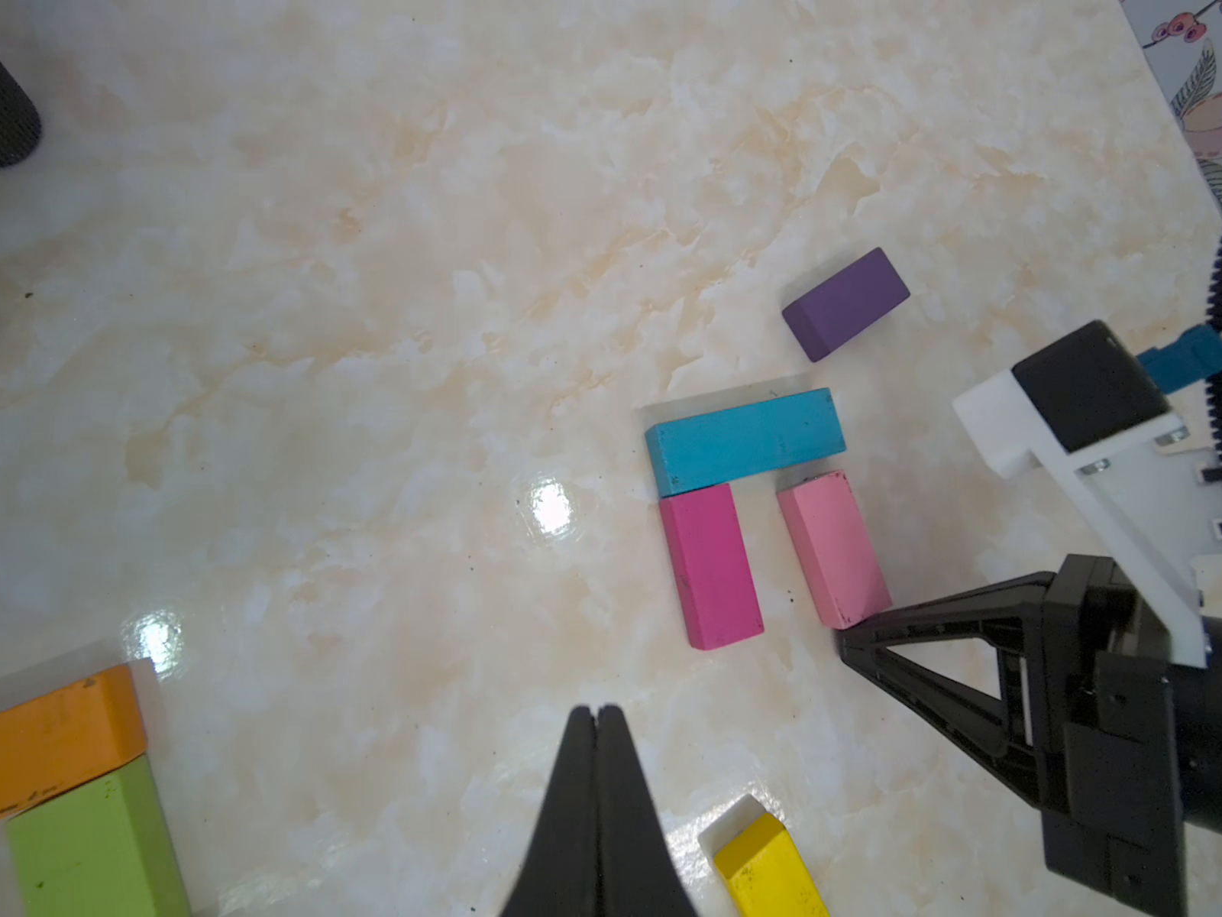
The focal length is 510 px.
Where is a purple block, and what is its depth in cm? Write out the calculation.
Location: (842, 307)
Opposite edges: (796, 337), (896, 272)
Apparent size = sqrt((896 - 796)**2 + (337 - 272)**2) = 119 px
Real size ~ 6.3 cm
Distance from the camera = focal length * real size / apparent size = 510 * 6.3 / 119 = 27.0 cm
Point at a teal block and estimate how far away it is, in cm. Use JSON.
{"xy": [720, 447], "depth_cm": 22.4}
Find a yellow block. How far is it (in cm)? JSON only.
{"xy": [771, 886], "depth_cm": 19.5}
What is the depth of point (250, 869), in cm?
17.5
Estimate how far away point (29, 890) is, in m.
0.15
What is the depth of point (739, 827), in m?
0.21
